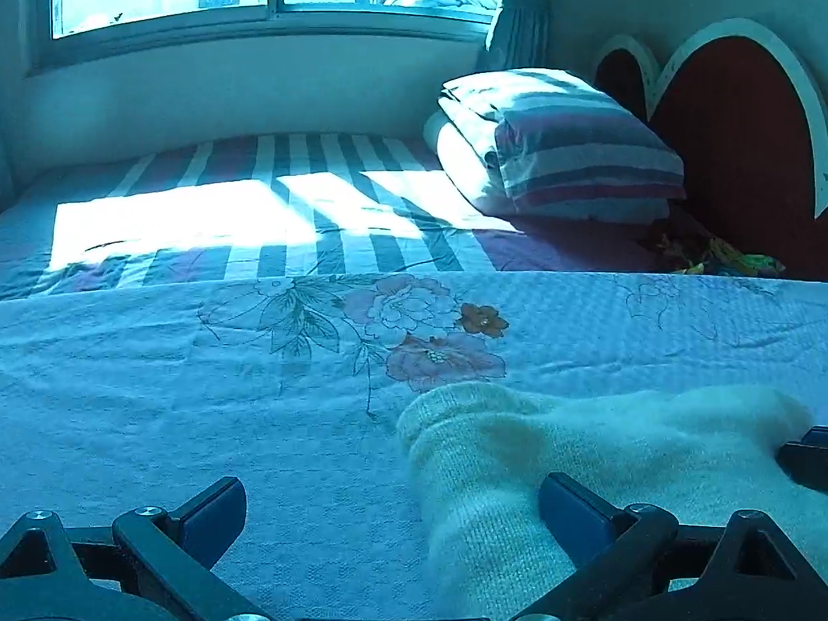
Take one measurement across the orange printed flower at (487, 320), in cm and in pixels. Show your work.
True size ≈ 2.7 cm
Opposite edges: (460, 316), (508, 324)
Apparent size = √((508 - 460)² + (324 - 316)²) = 49 px
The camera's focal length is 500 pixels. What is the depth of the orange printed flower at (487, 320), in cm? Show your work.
Depth = focal length × true size / apparent size = 500 × 2.7 / 49 = 27.6 cm
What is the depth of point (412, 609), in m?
0.137
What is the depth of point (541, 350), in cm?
24.9
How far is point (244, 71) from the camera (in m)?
1.325
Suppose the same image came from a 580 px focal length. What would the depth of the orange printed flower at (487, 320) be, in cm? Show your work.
Depth = focal length × true size / apparent size = 580 × 2.7 / 49 = 32.0 cm
